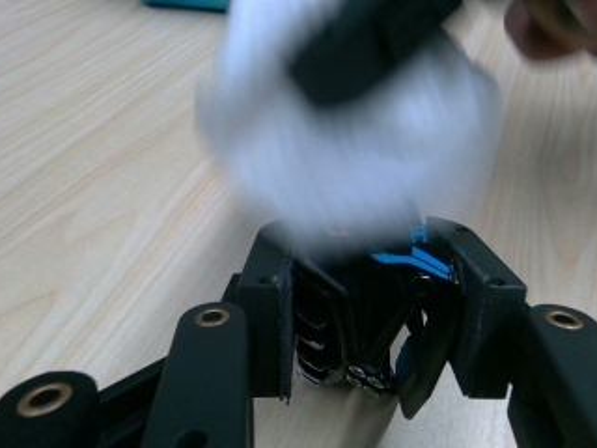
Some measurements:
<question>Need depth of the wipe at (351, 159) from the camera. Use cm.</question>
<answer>8.5</answer>
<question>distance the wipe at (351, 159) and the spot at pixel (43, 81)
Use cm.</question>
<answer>21.8</answer>
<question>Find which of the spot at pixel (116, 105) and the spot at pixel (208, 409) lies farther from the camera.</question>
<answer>spot at pixel (116, 105)</answer>
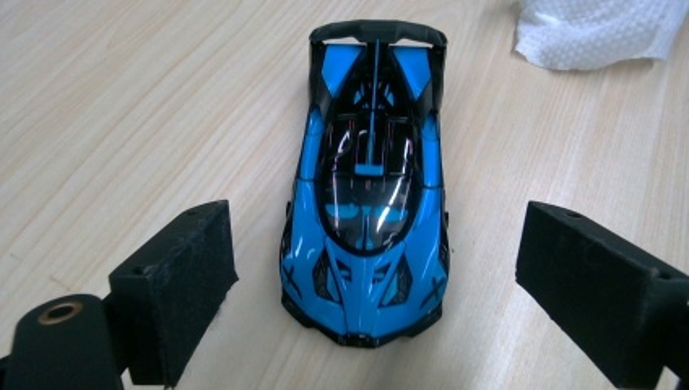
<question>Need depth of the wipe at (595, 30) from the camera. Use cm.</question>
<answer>19.1</answer>
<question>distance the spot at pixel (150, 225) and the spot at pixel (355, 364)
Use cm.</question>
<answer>11.8</answer>
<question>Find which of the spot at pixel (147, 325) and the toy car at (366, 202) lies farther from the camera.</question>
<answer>toy car at (366, 202)</answer>
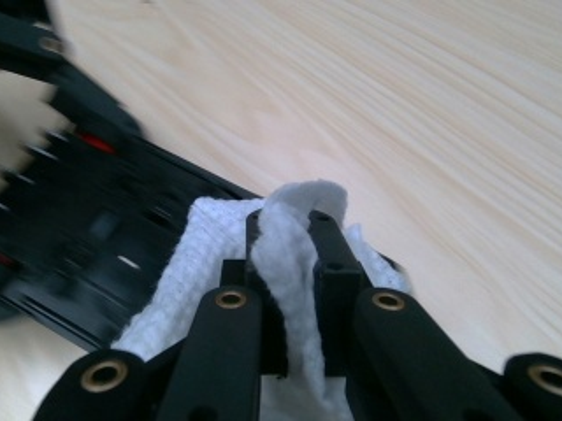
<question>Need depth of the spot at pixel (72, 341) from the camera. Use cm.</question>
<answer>10.4</answer>
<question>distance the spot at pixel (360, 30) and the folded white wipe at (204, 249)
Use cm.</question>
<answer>20.8</answer>
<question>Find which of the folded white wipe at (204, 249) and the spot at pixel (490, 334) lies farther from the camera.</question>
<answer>spot at pixel (490, 334)</answer>
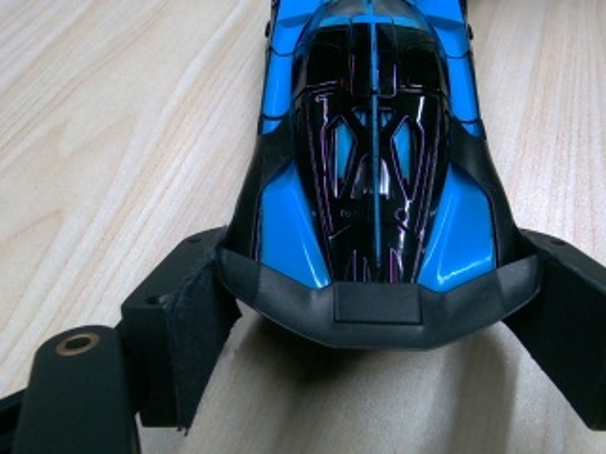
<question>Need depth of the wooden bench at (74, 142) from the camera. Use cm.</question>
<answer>14.9</answer>
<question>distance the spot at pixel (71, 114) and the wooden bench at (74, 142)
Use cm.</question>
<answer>1.4</answer>
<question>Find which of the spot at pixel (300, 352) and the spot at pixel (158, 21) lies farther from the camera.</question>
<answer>spot at pixel (158, 21)</answer>
